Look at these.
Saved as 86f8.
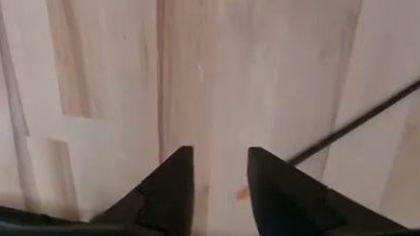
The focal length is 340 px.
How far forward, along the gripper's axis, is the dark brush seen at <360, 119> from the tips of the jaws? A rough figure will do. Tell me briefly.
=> It's 13 cm.
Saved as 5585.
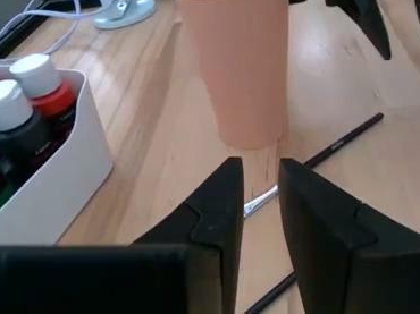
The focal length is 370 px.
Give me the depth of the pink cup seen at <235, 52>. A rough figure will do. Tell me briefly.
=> The pink cup seen at <235, 52> sits about 24 cm away.
